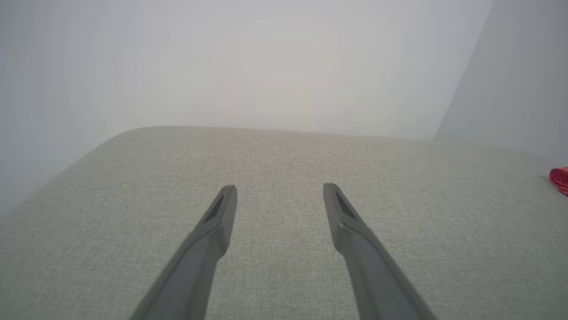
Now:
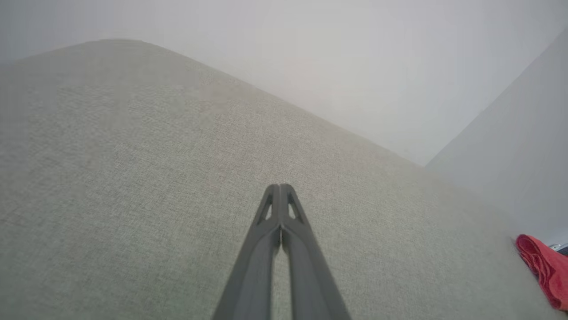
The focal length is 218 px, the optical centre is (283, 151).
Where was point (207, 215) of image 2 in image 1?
[226, 253]
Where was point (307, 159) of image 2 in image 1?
[304, 175]
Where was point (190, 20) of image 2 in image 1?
[177, 94]
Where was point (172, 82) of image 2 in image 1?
[174, 153]
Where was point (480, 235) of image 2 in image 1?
[504, 185]
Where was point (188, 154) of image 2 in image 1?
[199, 207]
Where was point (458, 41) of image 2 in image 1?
[412, 16]
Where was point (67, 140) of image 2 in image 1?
[102, 229]
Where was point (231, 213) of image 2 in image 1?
[246, 245]
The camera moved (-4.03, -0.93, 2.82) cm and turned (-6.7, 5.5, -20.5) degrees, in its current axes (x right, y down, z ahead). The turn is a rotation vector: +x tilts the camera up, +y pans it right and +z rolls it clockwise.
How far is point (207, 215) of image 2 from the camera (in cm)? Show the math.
In image 1: (226, 253)
Lens distortion: small
Without the rotation = (226, 253) rotated by (6.7, -5.5, 20.5) degrees = (178, 198)
Parallax in x = 178 - 207 = -29 px
Pixels from centre = 178 - 283 = -105 px
Depth = (focal length * move right - pixels from centre * move ahead) / parallax = (218 * (-4.03) - (-105) * 2.82) / (-29) = (-878.54 - (-296.1)) / (-29) = -582.44 / (-29) = 20.1 cm
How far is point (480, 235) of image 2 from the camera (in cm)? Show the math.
In image 1: (504, 185)
Lens distortion: too large to triangulate
Depth ~ 34.8 cm
